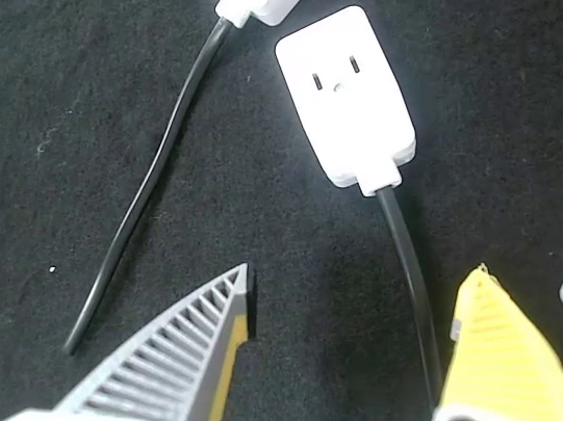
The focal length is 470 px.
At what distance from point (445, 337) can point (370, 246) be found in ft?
0.110

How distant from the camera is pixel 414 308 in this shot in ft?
0.458

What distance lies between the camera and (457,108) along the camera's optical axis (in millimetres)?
150

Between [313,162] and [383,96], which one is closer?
[383,96]

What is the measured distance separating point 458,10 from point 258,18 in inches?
2.68

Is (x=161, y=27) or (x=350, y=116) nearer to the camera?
(x=350, y=116)

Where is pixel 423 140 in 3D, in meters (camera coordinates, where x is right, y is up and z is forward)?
(0.045, 0.022, 0.151)

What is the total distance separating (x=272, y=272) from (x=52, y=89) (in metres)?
0.126

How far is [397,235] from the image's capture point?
138 millimetres

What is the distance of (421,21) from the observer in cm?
15.9

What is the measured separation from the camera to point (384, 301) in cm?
14.5

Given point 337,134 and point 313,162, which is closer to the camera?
point 337,134

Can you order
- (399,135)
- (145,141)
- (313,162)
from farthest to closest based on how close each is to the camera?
(145,141) > (313,162) > (399,135)

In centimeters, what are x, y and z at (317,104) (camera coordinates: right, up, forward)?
(1.1, 3.3, 14.5)

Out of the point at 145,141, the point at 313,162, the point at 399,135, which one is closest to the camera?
the point at 399,135

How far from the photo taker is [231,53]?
177 mm

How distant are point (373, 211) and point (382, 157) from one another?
0.022 meters

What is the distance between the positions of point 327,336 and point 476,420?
83mm

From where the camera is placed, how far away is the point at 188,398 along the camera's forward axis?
8.4 cm

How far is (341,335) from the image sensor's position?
0.481 feet

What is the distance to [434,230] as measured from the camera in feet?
0.476

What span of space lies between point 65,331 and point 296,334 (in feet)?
0.287

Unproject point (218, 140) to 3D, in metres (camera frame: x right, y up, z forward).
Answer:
(-0.023, 0.025, 0.172)
